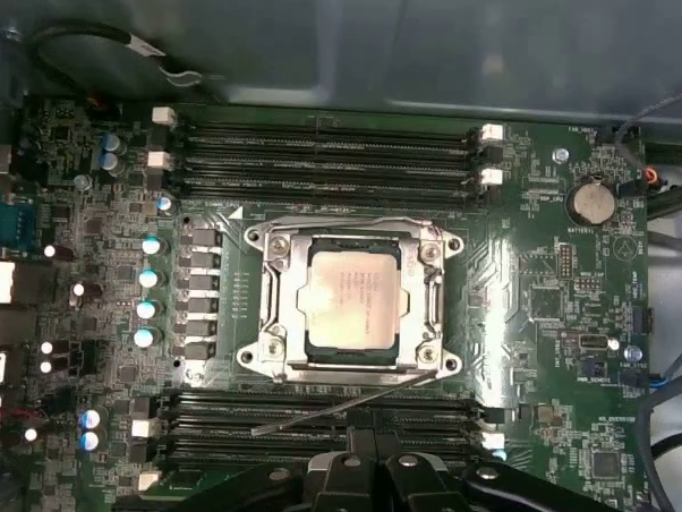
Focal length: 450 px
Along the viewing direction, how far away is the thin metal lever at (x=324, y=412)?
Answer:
20.3 centimeters.
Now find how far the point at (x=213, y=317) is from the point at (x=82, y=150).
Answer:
10.4 centimeters.
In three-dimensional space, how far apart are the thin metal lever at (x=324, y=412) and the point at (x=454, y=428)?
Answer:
6.0 centimeters.
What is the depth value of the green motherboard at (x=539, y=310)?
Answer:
21.4 centimeters.
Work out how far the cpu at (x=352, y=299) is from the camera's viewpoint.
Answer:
20.4 centimeters.
